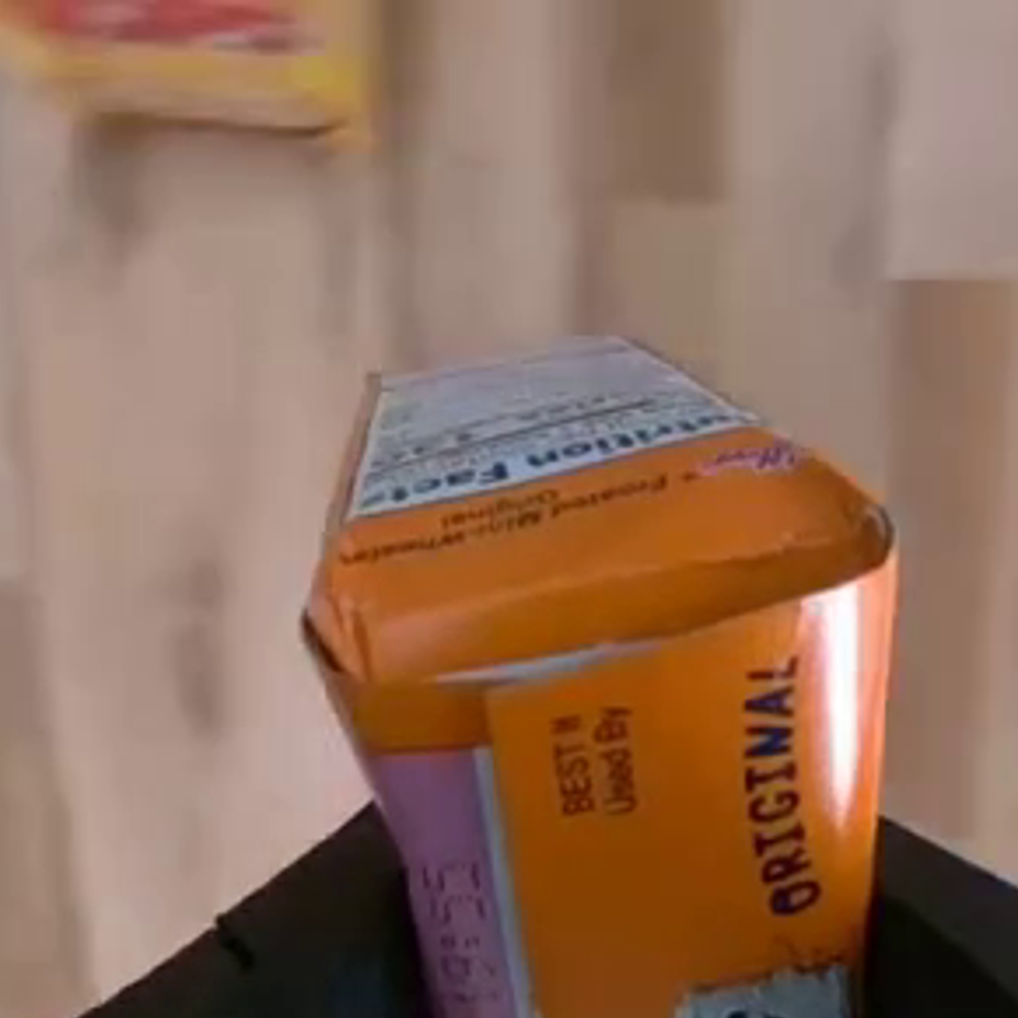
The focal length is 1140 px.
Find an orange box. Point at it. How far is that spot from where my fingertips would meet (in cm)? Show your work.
Where the fingertips would meet: pixel (626, 825), depth ≈ 10.9 cm
Orange box: pixel (606, 599), depth ≈ 7.0 cm
Ahead = object depth - fingertip depth = 7.0 - 10.9 = -3.9 cm
Right of the fingertips ≈ -0.5 cm
Down from the fingertips ≈ -2.0 cm
Total distance = sqrt(ahead^2 + right^2 + down^2) = sqrt((-3.9)^2 + (-0.5)^2 + (-2.0)^2) = 4.4 cm
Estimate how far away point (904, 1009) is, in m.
0.076
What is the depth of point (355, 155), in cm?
28.1
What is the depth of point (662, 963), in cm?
7.8
